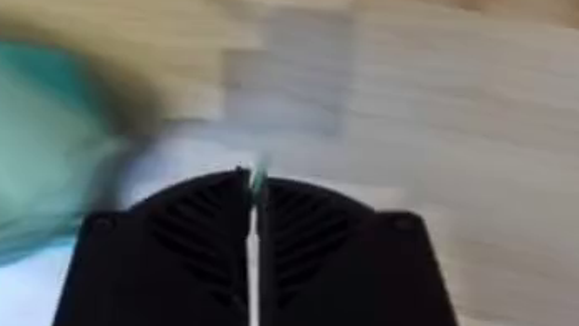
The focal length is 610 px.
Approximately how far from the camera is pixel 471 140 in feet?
0.722

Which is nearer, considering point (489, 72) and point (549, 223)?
point (489, 72)

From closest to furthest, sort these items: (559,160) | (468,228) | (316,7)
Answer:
(316,7)
(559,160)
(468,228)

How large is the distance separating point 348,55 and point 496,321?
0.464 feet

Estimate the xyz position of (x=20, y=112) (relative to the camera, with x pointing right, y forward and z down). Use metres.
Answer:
(-0.093, 0.205, -0.018)

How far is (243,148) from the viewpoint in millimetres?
237

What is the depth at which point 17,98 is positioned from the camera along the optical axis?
0.675ft

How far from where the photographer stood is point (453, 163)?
22.7cm

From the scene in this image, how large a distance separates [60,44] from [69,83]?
17 millimetres

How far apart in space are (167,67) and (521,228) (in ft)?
0.483

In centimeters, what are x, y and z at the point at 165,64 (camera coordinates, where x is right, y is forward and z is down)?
(-4.6, 22.0, -3.6)

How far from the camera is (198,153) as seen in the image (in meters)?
0.242

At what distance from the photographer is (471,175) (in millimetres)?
229

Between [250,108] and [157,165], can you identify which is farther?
[157,165]

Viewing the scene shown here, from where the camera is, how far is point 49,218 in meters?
0.205

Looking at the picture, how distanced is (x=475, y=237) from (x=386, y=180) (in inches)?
1.70

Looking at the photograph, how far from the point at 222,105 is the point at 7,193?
0.268ft

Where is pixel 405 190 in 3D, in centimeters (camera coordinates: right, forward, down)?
(4.4, 23.8, 1.0)

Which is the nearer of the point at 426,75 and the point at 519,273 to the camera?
the point at 426,75

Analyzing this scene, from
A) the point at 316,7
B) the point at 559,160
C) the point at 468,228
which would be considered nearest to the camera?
the point at 316,7

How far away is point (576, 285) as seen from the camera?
0.253 metres

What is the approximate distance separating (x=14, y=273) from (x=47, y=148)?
13.3cm

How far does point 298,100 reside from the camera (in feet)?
0.724
